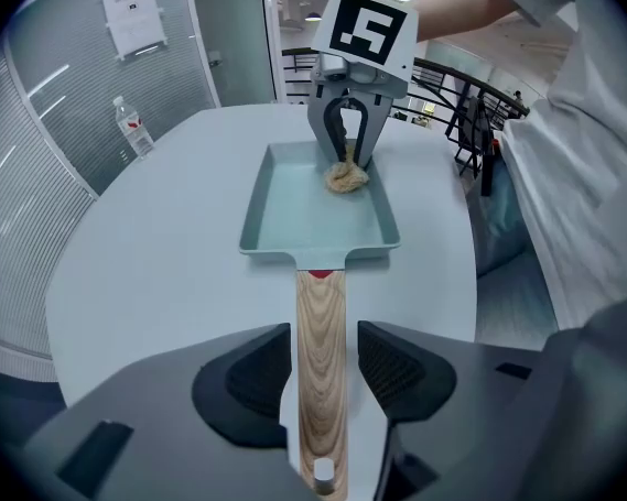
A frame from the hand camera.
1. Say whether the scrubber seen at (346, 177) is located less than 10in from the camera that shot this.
Yep
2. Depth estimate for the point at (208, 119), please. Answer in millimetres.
433mm
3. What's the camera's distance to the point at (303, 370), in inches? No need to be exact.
4in
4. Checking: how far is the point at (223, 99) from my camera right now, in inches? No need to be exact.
57in
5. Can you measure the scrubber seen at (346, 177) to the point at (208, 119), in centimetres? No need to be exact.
60cm
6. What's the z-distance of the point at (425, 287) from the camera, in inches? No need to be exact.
6in
